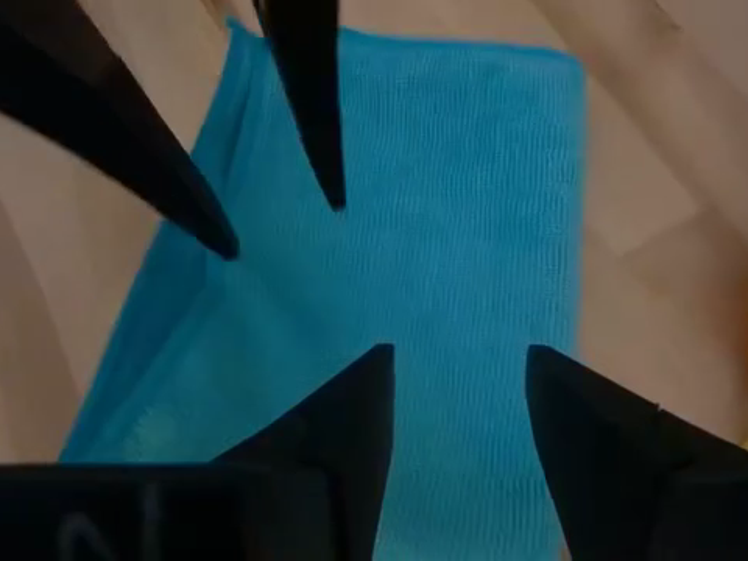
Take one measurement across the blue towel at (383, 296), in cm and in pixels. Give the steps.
Actual size: about 17.2 cm
Opposite edges: (139, 274), (576, 314)
Size in pixels = sqrt((576 - 139)^2 + (314 - 274)^2) = 439 px
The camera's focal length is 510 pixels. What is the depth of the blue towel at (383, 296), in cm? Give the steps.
Depth = focal length * actual size / size in pixels = 510 * 17.2 / 439 = 20.0 cm
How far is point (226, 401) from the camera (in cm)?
18.1
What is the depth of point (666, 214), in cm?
19.9
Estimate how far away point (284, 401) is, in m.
0.179
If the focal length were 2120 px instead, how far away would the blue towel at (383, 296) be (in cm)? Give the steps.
Depth = focal length * actual size / size in pixels = 2120 * 17.2 / 439 = 83.1 cm
